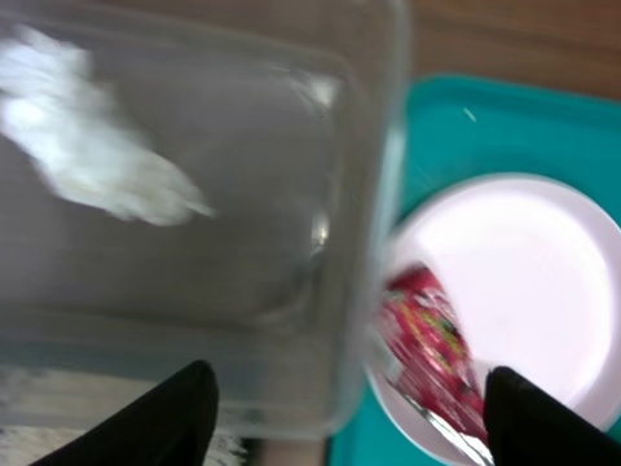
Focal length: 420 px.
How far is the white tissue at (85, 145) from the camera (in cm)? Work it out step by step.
Actual span ≈ 12.9 cm
Opposite edges: (0, 40), (147, 222)
Apparent span = √((147 − 0)² + (222 − 40)²) = 234 px
Depth = focal length × actual span ÷ apparent span = 420 × 12.9 ÷ 234 = 23.2 cm
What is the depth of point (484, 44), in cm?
27.7
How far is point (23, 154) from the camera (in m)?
0.241
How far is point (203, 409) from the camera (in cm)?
8.7
